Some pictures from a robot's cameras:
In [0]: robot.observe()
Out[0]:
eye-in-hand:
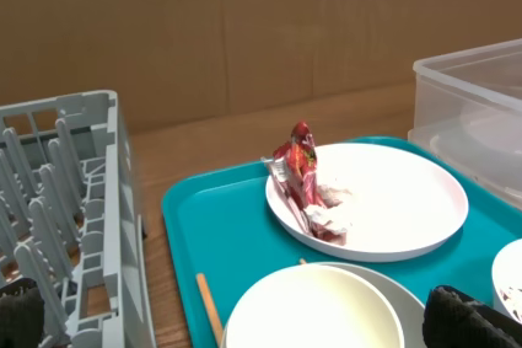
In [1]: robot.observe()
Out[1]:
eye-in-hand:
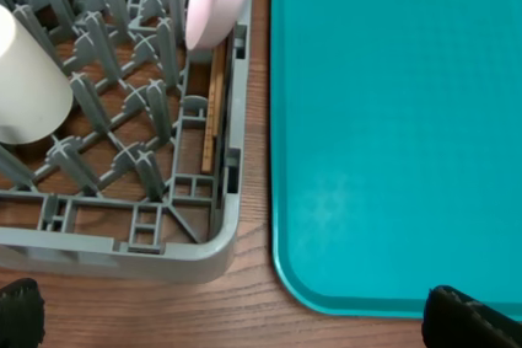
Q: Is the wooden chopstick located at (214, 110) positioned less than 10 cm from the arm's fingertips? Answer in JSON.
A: {"answer": false}
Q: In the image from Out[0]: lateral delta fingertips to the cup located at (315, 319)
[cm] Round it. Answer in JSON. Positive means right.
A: {"right_cm": 4}
